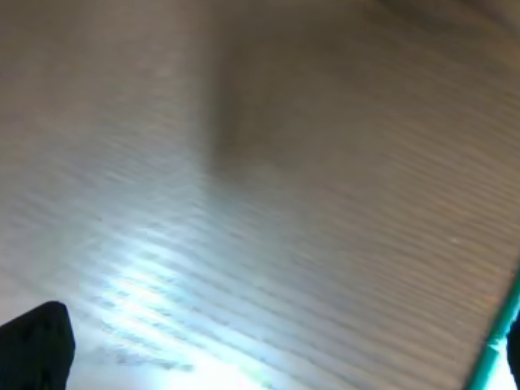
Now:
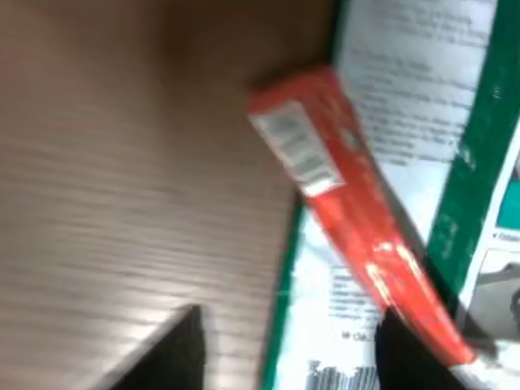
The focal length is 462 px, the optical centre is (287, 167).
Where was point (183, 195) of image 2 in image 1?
[433, 247]
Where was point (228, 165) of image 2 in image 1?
[473, 232]
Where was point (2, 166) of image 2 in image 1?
[315, 196]
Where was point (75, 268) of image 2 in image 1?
[341, 284]
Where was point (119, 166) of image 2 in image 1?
[395, 215]
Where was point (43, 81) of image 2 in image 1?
[361, 142]
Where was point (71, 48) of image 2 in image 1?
[387, 123]
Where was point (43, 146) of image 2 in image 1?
[347, 188]
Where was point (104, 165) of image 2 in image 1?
[384, 211]
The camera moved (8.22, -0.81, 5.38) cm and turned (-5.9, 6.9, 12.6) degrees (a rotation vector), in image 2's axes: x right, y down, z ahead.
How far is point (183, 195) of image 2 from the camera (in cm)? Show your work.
Same point in image 1: (433, 247)
Lens distortion: small
Without the rotation = (433, 247) rotated by (5.9, -6.9, -12.6) degrees = (381, 171)
Shift in x = 381 − 183 = 198 px
Pixels from centre = 381 − 287 = 94 px
Depth = (focal length × move right − pixels from centre × move ahead) / shift = (462 × 8.22 − 94 × 5.38) / 198 = (3797.64 − 505.72) / 198 = 3291.92 / 198 = 16.6 cm
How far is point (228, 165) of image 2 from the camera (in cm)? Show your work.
Same point in image 1: (473, 232)
Lens distortion: small
Without the rotation = (473, 232) rotated by (5.9, -6.9, -12.6) degrees = (415, 149)
Shift in x = 415 − 228 = 187 px
Pixels from centre = 415 − 287 = 128 px
Depth = (focal length × move right − pixels from centre × move ahead) / shift = (462 × 8.22 − 128 × 5.38) / 187 = (3797.64 − 688.64) / 187 = 3109 / 187 = 16.6 cm
